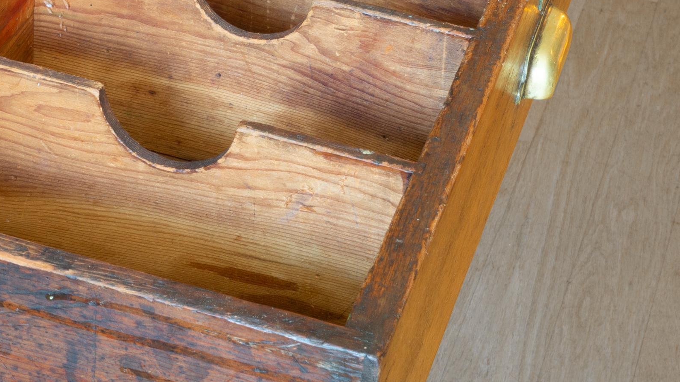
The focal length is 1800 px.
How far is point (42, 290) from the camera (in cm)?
60.9
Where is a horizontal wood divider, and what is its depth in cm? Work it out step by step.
Pixel: (230, 63)
Opposite edges: (34, 14), (443, 102)
Size in the image = √((443 − 34)² + (102 − 14)²) = 418 px
Physical size ≈ 17.4 cm
Distance from the camera = focal length × physical size / size in the image = 1800 × 17.4 / 418 = 74.9 cm
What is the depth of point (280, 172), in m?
0.676
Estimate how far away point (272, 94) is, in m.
0.751
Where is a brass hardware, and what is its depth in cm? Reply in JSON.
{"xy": [544, 40], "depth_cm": 76.3}
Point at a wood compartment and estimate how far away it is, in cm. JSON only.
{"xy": [123, 185], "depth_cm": 70.2}
